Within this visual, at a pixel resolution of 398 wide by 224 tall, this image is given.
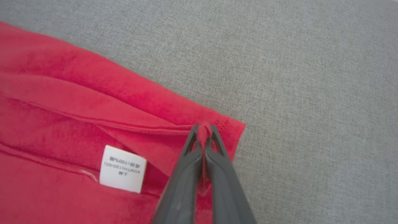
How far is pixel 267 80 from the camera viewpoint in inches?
5.91

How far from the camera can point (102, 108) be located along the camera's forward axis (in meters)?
0.122

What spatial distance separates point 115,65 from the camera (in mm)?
136

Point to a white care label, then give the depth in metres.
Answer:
(123,168), 0.104 metres

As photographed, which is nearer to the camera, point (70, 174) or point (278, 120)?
point (70, 174)

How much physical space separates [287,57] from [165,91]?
0.119 meters

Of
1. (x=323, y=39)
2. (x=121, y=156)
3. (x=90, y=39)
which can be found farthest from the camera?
(x=323, y=39)

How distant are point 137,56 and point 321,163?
6.86 inches

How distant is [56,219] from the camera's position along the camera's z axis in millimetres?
111

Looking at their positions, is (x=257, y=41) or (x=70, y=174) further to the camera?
(x=257, y=41)

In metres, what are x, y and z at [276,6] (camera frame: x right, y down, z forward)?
(0.086, -0.116, 0.184)

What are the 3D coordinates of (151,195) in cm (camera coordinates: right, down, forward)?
(-3.1, 5.4, 11.5)

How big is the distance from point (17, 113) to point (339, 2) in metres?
0.349

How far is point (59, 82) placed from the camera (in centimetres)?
12.6

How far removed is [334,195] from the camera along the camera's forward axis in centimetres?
12.5

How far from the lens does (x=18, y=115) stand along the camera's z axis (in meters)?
0.128

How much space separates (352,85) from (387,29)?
0.128 m

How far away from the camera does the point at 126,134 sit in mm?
121
